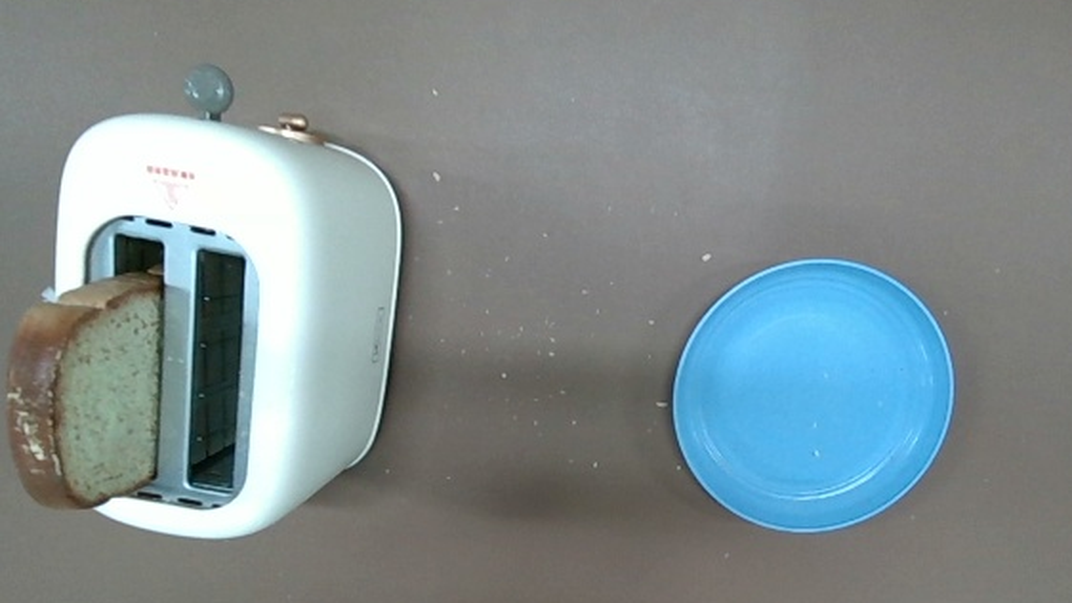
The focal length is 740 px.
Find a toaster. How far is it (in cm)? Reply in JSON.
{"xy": [269, 226], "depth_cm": 36.4}
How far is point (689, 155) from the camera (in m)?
0.507
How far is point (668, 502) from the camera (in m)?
0.566
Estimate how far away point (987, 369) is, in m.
0.540
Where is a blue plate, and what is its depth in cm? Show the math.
Position in the image: (815, 374)
Endpoints: (674, 395), (952, 395)
Apparent span = 952 - 674 = 278 px
Real span ≈ 19.8 cm
Depth = focal length * real span / apparent span = 740 * 19.8 / 278 = 52.7 cm
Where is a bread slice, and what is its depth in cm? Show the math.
Position in the image: (86, 350)
Endpoints: (84, 287), (84, 506)
Apparent span = 506 - 287 = 219 px
Real span ≈ 10.3 cm
Depth = focal length * real span / apparent span = 740 * 10.3 / 219 = 34.8 cm
